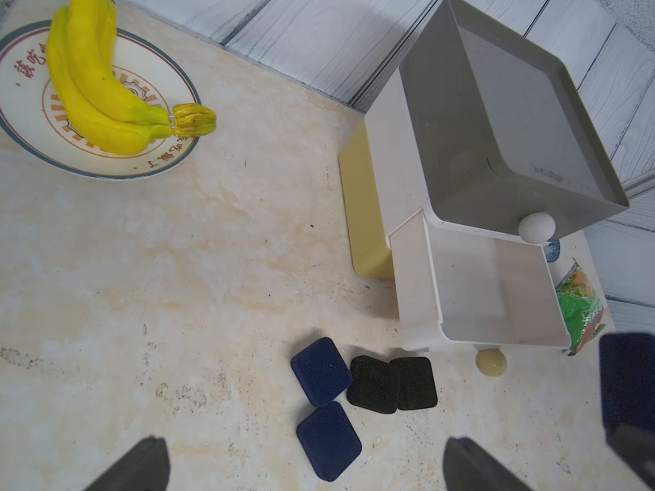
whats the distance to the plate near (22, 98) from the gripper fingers The straight-line distance between the gripper tips and the plate is 404 mm.
